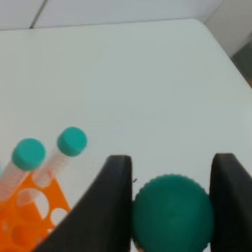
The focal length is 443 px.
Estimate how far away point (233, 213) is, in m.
0.094
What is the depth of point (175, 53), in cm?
66.7
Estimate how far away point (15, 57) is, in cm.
48.3
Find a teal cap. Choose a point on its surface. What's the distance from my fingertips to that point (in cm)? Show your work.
Where the fingertips would meet: at (172, 186), depth ≈ 12.4 cm
Teal cap: at (172, 215), depth ≈ 10.4 cm
Forward = object depth - fingertip depth = 10.4 - 12.4 = -2.0 cm
Right of the fingertips ≈ 0.0 cm
Down from the fingertips ≈ 0.2 cm
Straight-line distance = √(forward² + right² + down²) = √((-2.0)² + 0.0² + 0.2²) = 2.0 cm
